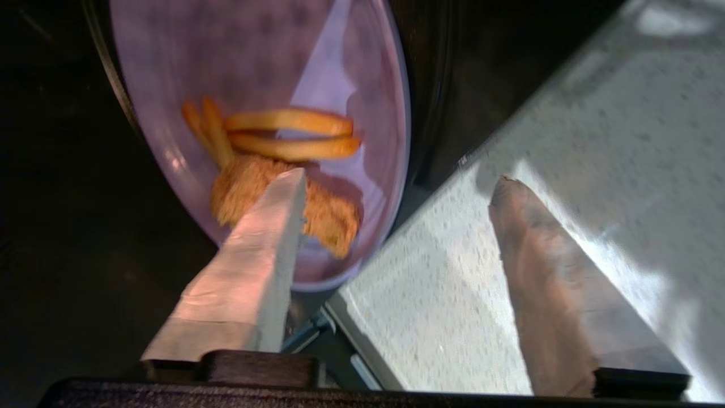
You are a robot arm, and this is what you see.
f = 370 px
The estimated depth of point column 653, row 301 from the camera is 15.8 cm.
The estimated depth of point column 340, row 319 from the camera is 29.5 cm.
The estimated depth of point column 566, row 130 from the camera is 15.5 cm.
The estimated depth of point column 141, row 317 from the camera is 28.0 cm.
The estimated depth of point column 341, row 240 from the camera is 16.4 cm.
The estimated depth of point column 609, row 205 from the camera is 15.5 cm.
